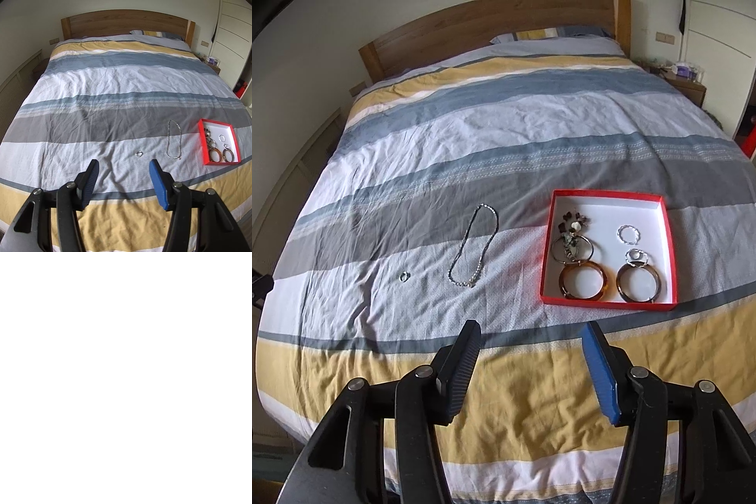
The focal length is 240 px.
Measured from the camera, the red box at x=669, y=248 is 31.2 cm away.
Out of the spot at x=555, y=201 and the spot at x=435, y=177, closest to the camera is the spot at x=555, y=201.
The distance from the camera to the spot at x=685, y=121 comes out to 50.9 cm.
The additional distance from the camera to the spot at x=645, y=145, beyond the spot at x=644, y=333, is 17.2 cm.
